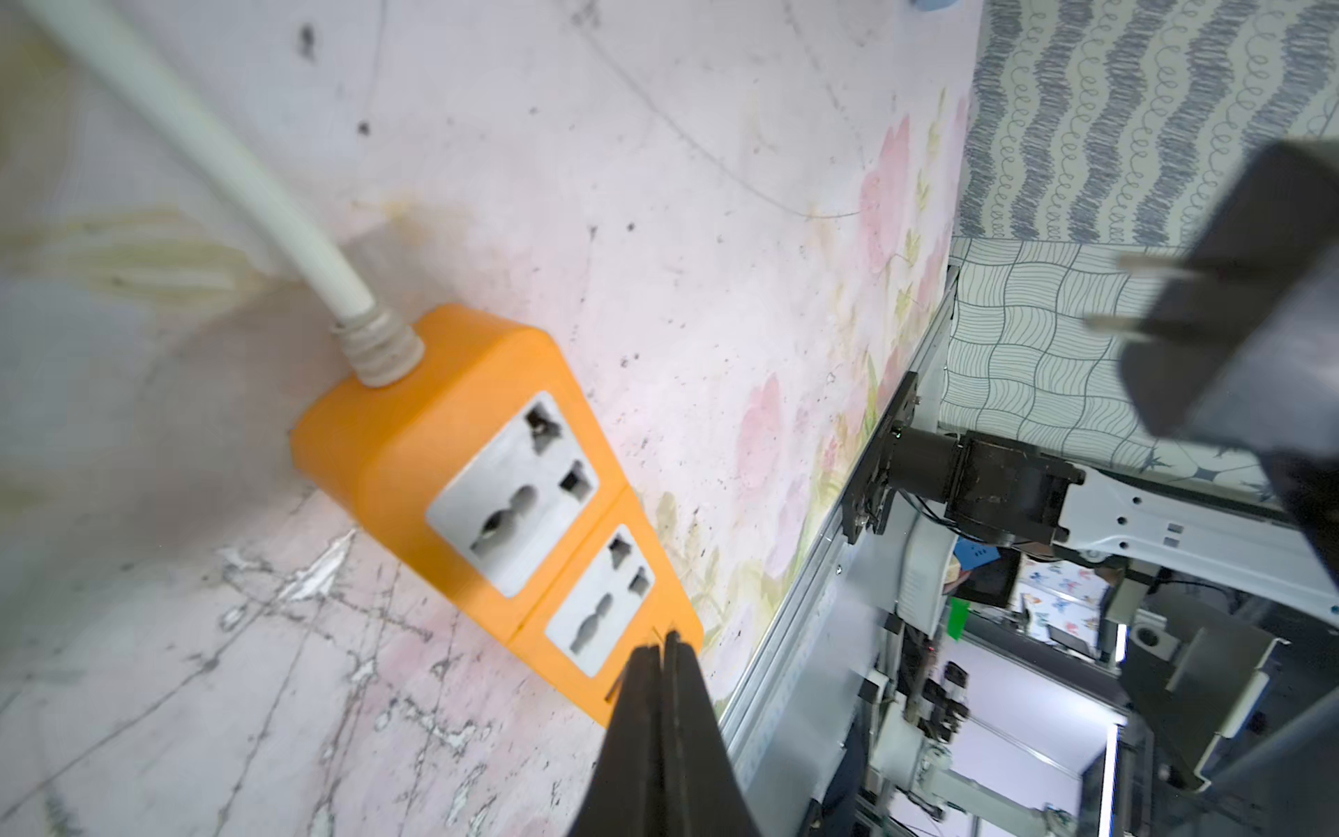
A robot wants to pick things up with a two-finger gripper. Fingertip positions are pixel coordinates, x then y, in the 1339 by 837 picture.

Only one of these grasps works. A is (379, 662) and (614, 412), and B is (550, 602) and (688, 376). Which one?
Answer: A

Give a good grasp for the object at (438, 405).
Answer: [[381, 663], [615, 411]]

